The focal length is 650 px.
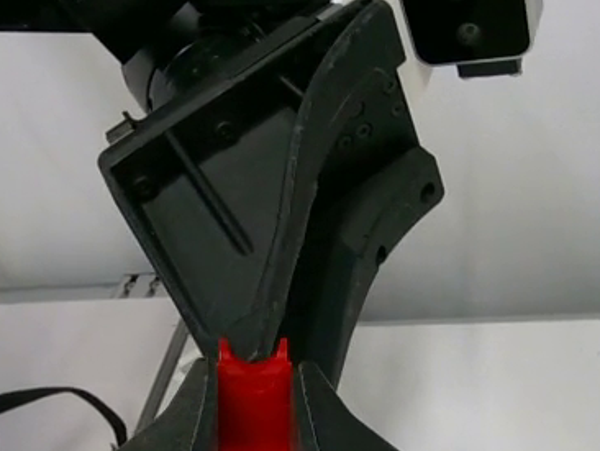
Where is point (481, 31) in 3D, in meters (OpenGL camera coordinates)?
(0.063, 0.068, -0.237)

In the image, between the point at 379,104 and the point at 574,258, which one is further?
the point at 574,258

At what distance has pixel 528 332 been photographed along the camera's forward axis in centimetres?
52.4

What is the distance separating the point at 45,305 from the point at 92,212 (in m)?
0.11

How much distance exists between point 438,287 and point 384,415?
0.679 ft

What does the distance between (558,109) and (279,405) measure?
18.86 inches

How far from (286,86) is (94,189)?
51.1 cm

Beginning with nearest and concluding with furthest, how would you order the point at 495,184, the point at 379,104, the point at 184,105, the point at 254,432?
the point at 254,432, the point at 184,105, the point at 379,104, the point at 495,184

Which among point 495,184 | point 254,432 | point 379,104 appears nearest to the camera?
point 254,432

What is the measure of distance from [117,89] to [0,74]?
0.379ft

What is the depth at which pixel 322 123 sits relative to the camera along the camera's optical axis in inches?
7.41

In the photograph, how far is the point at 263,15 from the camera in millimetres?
261

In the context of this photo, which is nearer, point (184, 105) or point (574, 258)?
point (184, 105)

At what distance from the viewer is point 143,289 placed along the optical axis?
26.65 inches

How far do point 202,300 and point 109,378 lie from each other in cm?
44.0

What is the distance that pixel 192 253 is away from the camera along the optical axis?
0.574 ft

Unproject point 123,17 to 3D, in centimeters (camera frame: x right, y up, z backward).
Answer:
(-6.5, 7.6, -24.0)

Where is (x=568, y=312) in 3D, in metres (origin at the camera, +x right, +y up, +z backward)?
(0.265, -0.087, -0.644)

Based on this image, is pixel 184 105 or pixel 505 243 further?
pixel 505 243

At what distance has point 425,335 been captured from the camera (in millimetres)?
542

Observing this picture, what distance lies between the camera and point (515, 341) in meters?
0.52

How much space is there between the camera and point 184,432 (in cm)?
9.8

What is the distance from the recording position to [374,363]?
526 mm
